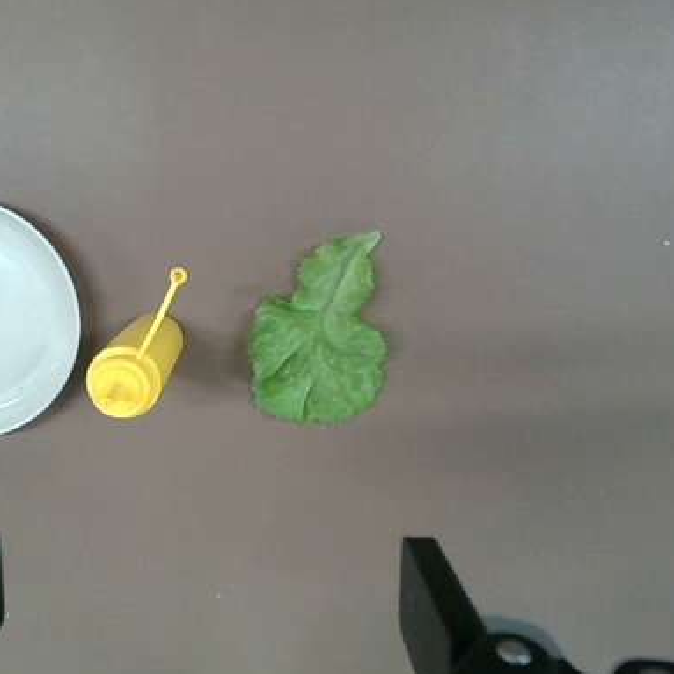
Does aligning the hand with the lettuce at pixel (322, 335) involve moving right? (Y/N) Y
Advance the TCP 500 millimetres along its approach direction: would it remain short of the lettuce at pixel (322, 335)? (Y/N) N
